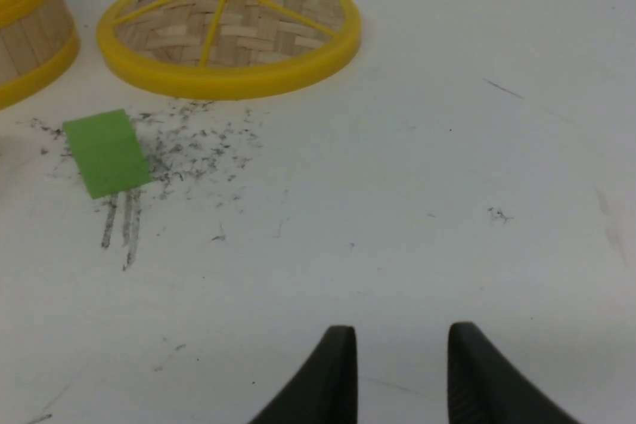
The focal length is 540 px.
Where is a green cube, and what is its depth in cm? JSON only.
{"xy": [104, 144], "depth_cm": 31.1}
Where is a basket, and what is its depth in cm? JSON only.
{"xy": [32, 39], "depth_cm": 40.0}
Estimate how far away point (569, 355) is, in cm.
26.0
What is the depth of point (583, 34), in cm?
53.4
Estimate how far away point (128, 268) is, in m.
0.286
